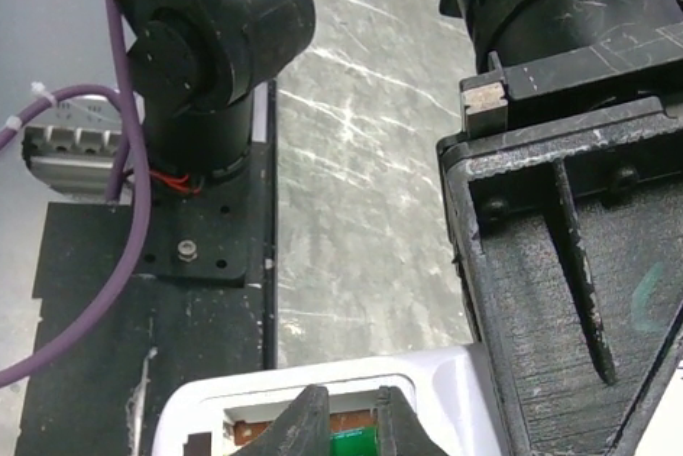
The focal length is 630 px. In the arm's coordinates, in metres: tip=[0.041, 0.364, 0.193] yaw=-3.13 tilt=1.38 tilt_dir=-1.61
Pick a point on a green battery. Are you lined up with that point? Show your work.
Green battery: pixel (355, 449)
Spot straight below the gripper: (344, 407)
Error right in the image ≈ 0.003 m
Error up in the image ≈ -0.011 m
Image right, in the arm's axes = (cos(yaw), sin(yaw)) = (cos(-3.13), sin(-3.13)) = (-1.000, -0.012)
Image up, in the arm's axes = (-sin(yaw), cos(yaw)) = (0.012, -1.000)
Move = error right × image right + error up × image up = 0.003 × (-1.000, -0.012) + (-0.011) × (0.012, -1.000) = (-0.003, 0.011) m
New position = tip + move = (0.041, 0.364) + (-0.003, 0.011) = (0.038, 0.375) m
Length of the move = √((-0.003)² + 0.011²) = 0.011 m
Lined up (within 0.02 m)? 0.011 < 0.02, so yes
